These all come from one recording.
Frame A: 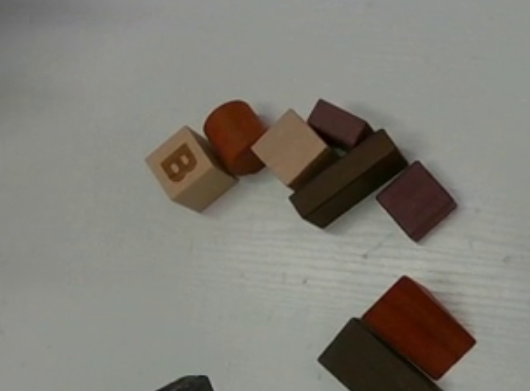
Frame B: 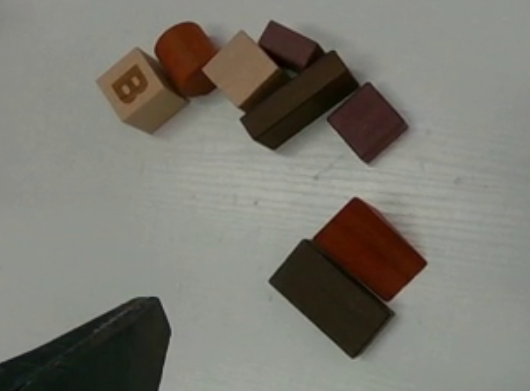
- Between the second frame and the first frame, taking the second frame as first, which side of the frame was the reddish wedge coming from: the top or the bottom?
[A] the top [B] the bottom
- [A]
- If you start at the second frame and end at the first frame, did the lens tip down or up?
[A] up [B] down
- [A]
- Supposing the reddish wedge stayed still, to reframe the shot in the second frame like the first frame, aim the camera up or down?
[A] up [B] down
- [A]
